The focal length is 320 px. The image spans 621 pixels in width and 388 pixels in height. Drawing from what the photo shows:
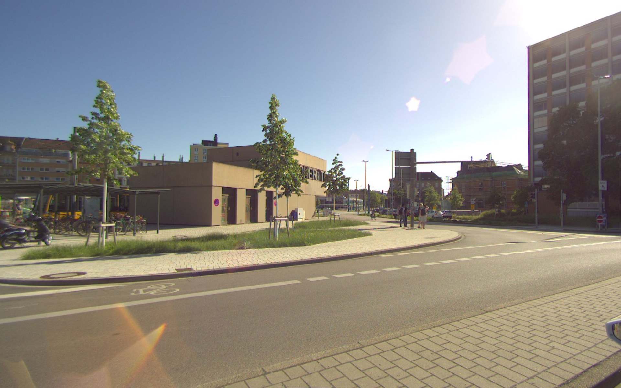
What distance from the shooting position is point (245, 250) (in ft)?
33.8

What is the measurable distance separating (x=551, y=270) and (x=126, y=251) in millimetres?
11954

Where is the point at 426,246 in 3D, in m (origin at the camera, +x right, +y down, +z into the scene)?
(4.12, 1.75, 11.53)

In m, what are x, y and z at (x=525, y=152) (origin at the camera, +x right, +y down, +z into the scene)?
(49.37, -9.78, 73.89)

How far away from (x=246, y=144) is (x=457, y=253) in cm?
2673

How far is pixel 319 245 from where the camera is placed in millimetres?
11577

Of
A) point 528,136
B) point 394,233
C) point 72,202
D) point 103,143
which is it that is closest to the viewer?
point 103,143

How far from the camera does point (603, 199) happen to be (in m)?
44.6

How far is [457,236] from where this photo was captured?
16150 millimetres

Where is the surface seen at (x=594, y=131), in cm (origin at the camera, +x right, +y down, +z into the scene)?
(3590, -791, 4051)

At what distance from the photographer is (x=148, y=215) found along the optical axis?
25729 mm

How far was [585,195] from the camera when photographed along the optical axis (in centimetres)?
4717

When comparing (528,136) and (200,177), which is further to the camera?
(528,136)

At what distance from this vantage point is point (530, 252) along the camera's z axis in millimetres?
9895

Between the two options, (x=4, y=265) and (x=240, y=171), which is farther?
(x=240, y=171)

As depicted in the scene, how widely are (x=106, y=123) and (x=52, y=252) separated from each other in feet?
14.8

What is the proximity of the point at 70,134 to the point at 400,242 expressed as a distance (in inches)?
489

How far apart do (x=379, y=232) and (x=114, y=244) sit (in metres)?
12.8

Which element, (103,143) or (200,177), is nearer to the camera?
(103,143)

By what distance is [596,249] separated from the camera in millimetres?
10529

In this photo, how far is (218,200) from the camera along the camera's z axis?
942 inches

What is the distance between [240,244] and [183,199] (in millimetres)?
14610

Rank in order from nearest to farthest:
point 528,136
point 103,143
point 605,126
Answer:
point 103,143 → point 605,126 → point 528,136
